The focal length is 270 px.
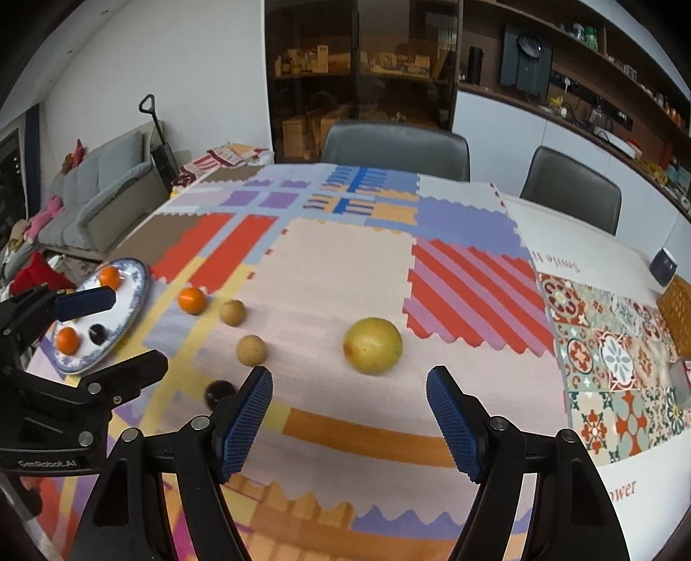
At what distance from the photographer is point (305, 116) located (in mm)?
1102

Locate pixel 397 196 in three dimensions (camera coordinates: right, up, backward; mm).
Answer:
(88, 188, -464)

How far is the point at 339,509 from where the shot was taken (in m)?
0.148

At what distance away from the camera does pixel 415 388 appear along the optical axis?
0.217 meters

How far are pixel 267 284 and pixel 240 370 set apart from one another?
0.112 meters

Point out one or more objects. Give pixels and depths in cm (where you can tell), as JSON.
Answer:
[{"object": "dark cabinet", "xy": [359, 74], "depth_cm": 83.2}, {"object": "big yellow fruit", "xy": [372, 345], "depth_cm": 19.8}, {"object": "sofa", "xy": [99, 194]}, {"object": "bright patchwork cloth", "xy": [337, 268], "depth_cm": 32.2}]

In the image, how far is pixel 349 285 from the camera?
0.987 feet

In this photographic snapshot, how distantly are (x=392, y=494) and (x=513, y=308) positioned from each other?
24.5 centimetres

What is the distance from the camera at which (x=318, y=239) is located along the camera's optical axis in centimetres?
36.2

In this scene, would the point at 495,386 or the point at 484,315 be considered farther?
the point at 484,315

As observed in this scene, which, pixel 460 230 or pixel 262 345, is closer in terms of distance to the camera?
pixel 262 345

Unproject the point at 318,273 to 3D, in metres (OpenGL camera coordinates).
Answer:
(-0.037, 0.028, -0.314)

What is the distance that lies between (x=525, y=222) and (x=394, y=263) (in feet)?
1.063

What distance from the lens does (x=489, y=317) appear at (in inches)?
10.62

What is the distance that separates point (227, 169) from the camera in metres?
0.599

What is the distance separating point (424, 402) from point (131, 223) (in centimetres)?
219.3

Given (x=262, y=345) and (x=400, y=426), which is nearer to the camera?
(x=400, y=426)

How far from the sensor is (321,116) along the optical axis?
109.5 cm
